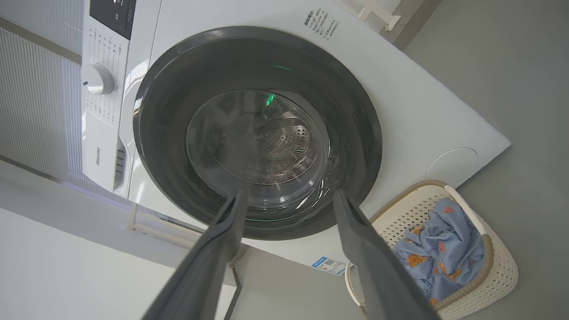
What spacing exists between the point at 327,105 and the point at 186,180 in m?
0.338

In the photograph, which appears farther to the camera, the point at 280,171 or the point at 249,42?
the point at 280,171

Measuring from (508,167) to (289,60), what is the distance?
0.490 metres

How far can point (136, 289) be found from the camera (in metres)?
1.365

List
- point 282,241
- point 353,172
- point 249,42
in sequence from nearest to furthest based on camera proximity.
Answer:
1. point 249,42
2. point 353,172
3. point 282,241

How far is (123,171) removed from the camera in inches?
19.13

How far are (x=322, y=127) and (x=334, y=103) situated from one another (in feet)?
0.198

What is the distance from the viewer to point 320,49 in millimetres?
292

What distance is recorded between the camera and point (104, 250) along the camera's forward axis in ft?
4.328

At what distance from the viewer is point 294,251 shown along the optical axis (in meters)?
0.623

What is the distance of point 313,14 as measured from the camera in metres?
0.308

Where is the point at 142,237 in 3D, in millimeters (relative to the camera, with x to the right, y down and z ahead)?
(-992, 556, 1547)

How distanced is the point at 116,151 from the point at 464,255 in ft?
2.215

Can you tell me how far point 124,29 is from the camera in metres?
0.330

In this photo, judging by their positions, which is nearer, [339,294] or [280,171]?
[280,171]

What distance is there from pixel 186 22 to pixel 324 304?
2.740 feet

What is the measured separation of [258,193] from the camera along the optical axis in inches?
21.11

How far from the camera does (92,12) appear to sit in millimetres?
324

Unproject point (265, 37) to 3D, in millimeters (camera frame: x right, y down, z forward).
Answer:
(-22, -160, 282)

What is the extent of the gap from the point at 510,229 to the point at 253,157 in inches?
20.21

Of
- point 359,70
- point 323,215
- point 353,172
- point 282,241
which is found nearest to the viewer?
point 359,70

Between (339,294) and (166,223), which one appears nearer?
(339,294)

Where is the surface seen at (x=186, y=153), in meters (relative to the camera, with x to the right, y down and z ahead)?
(-0.199, -0.014, 0.458)
